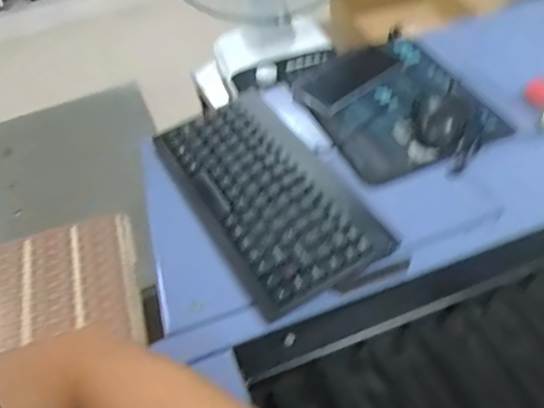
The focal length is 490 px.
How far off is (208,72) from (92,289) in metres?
0.623

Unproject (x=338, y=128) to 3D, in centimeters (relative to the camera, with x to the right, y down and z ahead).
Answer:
(8.2, -9.4, 61.5)

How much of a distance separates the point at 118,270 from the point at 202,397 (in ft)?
1.695

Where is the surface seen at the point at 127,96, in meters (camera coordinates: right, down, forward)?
(-0.329, -0.244, 1.123)

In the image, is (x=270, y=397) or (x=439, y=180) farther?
(x=439, y=180)

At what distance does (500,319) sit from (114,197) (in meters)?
0.796

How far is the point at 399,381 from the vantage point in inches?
16.70

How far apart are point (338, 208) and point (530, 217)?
0.645 ft

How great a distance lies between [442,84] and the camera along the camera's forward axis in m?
0.642

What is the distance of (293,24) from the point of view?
3.640 feet

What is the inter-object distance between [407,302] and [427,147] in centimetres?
20.7

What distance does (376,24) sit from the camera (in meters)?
1.344

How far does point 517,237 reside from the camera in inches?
19.44

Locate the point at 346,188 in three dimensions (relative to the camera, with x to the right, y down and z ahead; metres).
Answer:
(0.079, -0.017, 0.524)

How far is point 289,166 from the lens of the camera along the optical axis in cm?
53.9

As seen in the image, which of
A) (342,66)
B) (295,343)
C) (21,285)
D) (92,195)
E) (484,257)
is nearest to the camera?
(295,343)

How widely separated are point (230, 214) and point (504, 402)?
0.300 m

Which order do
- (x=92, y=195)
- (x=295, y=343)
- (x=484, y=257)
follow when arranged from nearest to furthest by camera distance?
(x=295, y=343), (x=484, y=257), (x=92, y=195)

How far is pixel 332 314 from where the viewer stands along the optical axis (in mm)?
449

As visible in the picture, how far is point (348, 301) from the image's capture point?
0.458 meters

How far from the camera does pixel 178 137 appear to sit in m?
0.600

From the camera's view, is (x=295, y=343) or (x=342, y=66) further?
(x=342, y=66)
